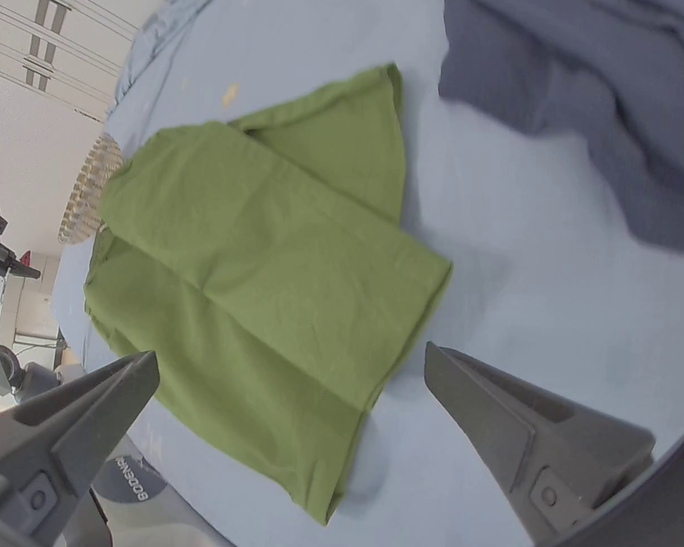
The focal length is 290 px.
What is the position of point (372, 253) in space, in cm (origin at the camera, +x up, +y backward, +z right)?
(0.9, -13.7, 1.4)

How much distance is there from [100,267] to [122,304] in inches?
5.96

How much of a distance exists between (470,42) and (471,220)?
10.1 cm

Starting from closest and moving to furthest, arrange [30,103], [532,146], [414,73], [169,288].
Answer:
[532,146] → [414,73] → [169,288] → [30,103]

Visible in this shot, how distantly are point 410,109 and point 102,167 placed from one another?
1.858 ft

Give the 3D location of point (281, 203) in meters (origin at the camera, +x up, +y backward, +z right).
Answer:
(0.047, -0.190, -0.040)

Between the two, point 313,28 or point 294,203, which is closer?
point 294,203

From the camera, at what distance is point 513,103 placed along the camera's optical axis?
0.12 m

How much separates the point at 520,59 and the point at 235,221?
20.3cm

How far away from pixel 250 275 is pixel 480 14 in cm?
21.8

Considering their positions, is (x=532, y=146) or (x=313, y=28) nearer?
(x=532, y=146)

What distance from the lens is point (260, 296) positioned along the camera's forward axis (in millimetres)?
171

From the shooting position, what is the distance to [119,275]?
31.2 cm

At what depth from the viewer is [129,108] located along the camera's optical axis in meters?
0.65

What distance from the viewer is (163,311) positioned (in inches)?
9.59

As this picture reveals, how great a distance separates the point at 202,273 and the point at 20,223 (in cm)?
349.2

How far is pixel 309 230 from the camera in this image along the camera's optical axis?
0.558 feet

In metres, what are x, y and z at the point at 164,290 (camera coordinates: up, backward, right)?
(-0.023, -0.260, -0.176)

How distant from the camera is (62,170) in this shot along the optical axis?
6.291ft

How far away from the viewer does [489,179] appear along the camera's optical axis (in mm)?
132

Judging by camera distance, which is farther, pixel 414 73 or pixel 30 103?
pixel 30 103

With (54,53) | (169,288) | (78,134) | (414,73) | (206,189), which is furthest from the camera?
(78,134)

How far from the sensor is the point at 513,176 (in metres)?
0.13
